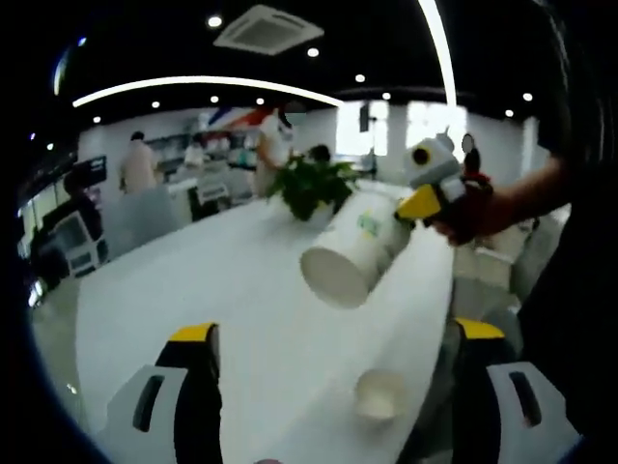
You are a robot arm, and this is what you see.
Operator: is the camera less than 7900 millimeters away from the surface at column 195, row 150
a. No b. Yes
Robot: b.
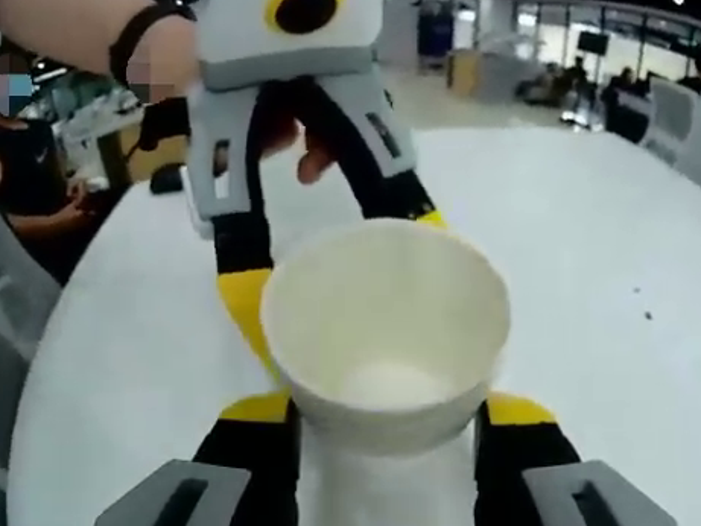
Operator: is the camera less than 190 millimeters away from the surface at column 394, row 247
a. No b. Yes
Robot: b.
